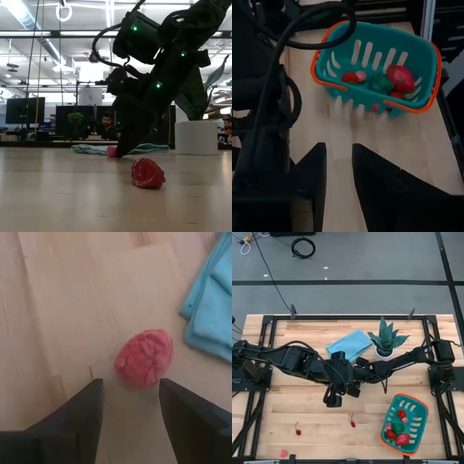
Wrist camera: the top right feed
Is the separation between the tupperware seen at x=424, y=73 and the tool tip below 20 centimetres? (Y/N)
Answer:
N
